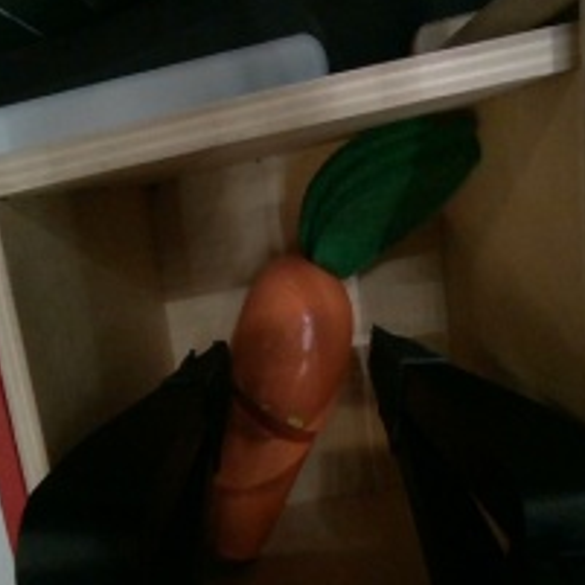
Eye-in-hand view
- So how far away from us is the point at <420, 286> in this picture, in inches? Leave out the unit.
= 6.6
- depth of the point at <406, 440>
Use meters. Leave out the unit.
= 0.123
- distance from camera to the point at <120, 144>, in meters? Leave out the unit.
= 0.085
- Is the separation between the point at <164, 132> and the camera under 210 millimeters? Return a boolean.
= true
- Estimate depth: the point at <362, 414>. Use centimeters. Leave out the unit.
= 17.4
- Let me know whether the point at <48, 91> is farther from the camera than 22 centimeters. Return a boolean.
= false
